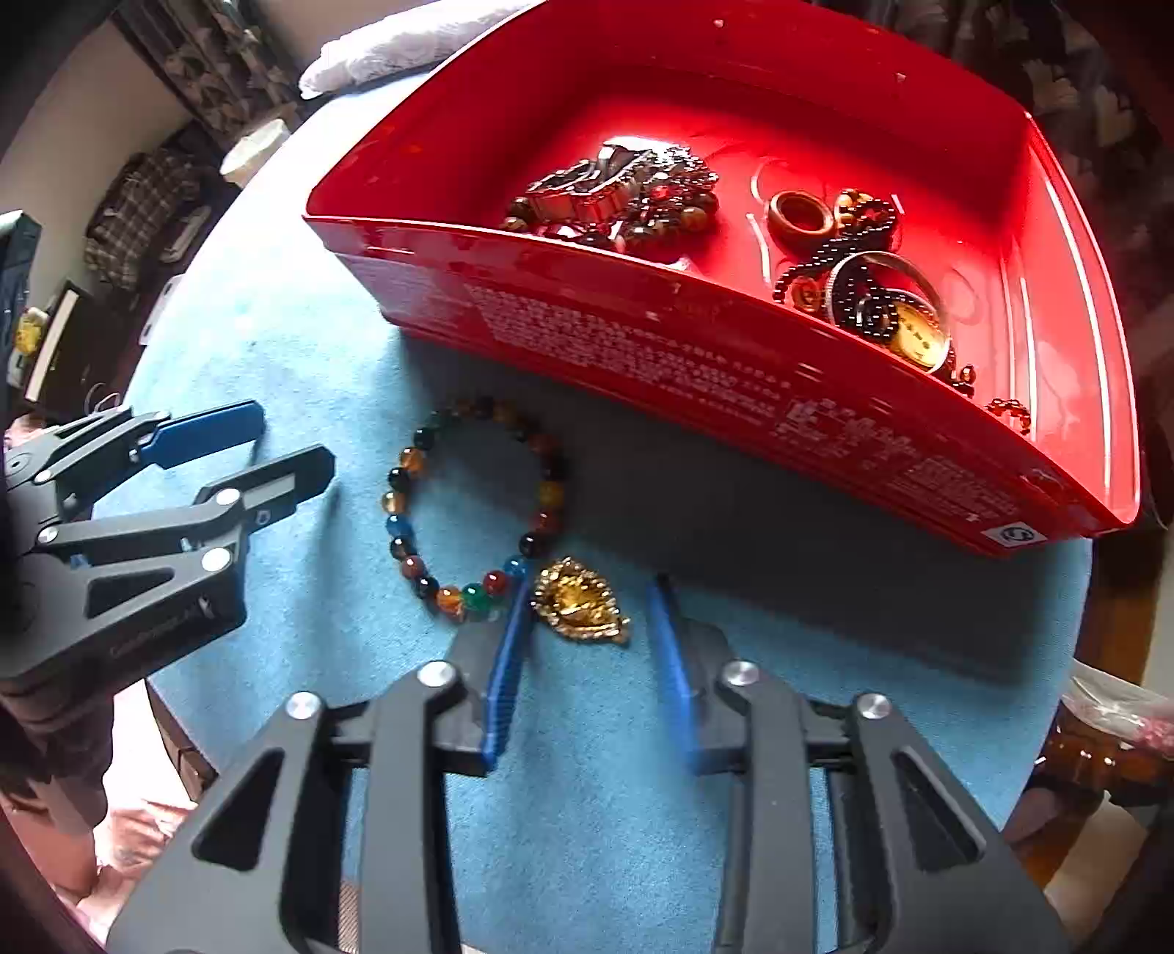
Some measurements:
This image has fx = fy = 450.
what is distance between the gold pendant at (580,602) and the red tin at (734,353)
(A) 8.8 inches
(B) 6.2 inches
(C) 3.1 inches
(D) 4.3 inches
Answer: C
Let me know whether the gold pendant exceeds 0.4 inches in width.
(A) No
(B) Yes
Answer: B
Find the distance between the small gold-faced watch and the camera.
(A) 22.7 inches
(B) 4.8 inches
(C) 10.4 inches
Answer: B
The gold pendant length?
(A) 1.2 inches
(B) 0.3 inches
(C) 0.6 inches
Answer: A
